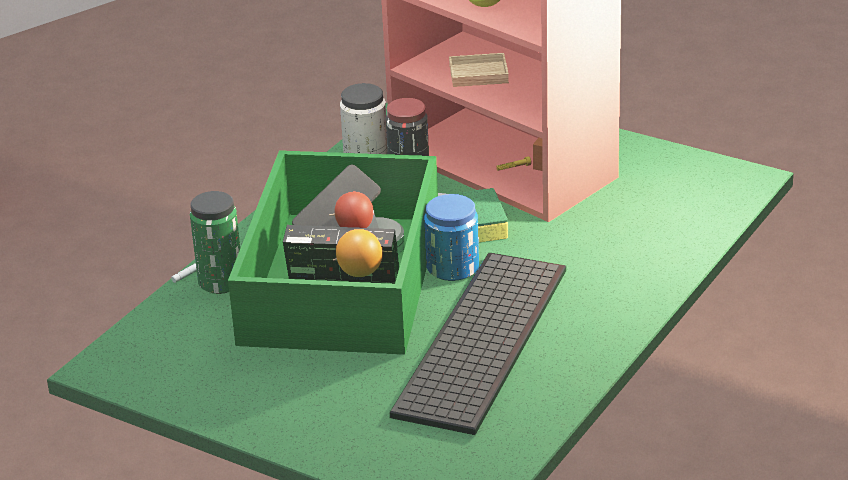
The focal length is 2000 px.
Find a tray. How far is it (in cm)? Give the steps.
Location: (478, 69)
Edge pixels: (450, 71), (506, 68)
Apparent size = √((506 - 450)² + (71 - 68)²) = 56 px
Actual size ≈ 9.5 cm
Distance from the camera = focal length × actual size / apparent size = 2000 × 9.5 / 56 = 339.3 cm
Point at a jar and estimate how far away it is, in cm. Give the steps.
Location: (451, 237)
Edge pixels: (450, 194), (453, 280)
Apparent size = √((453 - 450)² + (280 - 194)²) = 86 px
Actual size ≈ 13.5 cm
Distance from the camera = focal length × actual size / apparent size = 2000 × 13.5 / 86 = 314.0 cm
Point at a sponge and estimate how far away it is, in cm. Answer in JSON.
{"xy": [488, 214], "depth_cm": 323.5}
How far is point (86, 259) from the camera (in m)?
4.879
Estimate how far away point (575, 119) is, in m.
3.230
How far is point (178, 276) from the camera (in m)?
3.169
